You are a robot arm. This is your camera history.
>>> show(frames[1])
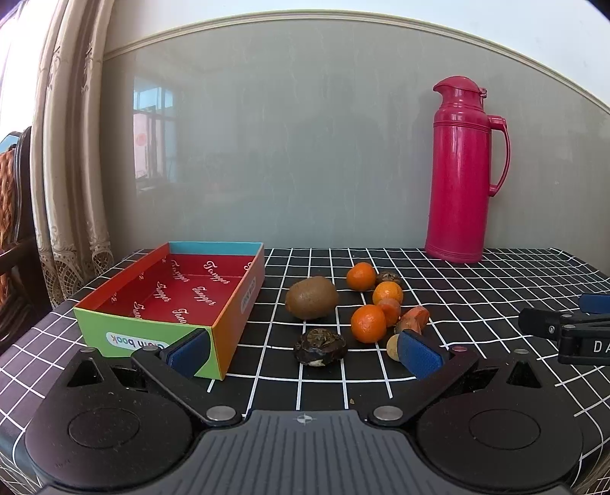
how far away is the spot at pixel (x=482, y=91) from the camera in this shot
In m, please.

0.423

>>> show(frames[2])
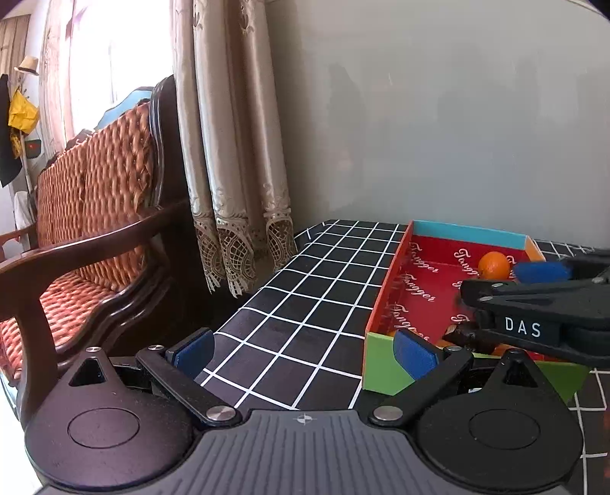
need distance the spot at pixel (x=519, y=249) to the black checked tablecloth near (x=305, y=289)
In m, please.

0.292

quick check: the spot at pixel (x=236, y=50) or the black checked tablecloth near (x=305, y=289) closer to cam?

black checked tablecloth near (x=305, y=289)

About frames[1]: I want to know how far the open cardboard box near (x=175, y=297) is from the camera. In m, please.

0.381

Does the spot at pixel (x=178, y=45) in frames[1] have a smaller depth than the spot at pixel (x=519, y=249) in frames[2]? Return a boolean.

false

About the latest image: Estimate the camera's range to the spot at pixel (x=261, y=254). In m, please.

0.624

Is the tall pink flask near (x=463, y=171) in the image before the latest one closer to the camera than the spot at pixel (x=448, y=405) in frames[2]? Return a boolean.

false

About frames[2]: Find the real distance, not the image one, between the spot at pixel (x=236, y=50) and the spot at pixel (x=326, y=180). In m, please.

0.351

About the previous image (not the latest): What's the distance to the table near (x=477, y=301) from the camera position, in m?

0.374

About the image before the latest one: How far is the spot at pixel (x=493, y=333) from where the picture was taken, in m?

0.294

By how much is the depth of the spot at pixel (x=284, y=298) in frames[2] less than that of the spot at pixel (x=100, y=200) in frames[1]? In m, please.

0.228

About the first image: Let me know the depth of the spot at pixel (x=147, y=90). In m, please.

0.527

